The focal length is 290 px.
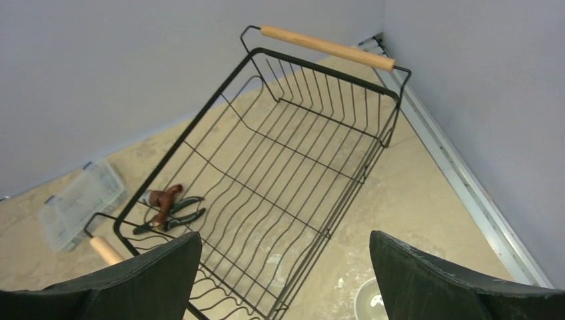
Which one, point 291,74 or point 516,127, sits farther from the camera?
point 291,74

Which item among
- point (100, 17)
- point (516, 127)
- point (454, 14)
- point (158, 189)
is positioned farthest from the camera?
point (158, 189)

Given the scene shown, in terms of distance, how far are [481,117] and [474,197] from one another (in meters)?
0.14

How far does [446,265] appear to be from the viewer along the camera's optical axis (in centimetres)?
9.0

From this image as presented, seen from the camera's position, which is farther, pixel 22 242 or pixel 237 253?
pixel 22 242

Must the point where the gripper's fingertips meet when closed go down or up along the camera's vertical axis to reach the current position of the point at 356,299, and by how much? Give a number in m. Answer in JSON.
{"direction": "down", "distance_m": 0.146}

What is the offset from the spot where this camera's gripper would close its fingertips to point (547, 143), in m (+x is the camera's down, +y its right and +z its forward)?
(-0.061, 0.324, 0.207)

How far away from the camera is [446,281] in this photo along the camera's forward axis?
0.251 ft

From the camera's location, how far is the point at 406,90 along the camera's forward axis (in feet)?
2.08

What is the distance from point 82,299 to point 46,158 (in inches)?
34.91

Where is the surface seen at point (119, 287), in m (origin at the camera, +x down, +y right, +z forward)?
(0.033, -0.044, 0.075)

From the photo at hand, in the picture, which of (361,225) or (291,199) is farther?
(291,199)

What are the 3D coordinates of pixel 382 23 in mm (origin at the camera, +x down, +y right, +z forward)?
(-337, 227, 691)

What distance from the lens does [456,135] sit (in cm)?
55.0

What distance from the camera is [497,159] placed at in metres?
0.46

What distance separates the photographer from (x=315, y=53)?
0.70 meters

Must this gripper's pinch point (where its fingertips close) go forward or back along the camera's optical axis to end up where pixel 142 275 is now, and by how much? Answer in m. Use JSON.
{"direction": "back", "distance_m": 0.059}

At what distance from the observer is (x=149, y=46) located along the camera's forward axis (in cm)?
57.2

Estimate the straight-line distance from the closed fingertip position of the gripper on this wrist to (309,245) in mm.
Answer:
382

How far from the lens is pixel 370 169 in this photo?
56.3 centimetres

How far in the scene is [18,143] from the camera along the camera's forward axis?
26.48 inches

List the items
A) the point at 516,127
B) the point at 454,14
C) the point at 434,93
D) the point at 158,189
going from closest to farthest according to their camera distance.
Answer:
the point at 516,127 → the point at 454,14 → the point at 434,93 → the point at 158,189

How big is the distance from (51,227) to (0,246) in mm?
201

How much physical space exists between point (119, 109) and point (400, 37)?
0.67 metres

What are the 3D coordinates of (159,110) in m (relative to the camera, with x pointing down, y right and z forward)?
(-0.132, -0.317, 0.712)

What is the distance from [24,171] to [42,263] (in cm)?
25.6

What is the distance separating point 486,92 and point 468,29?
95 millimetres
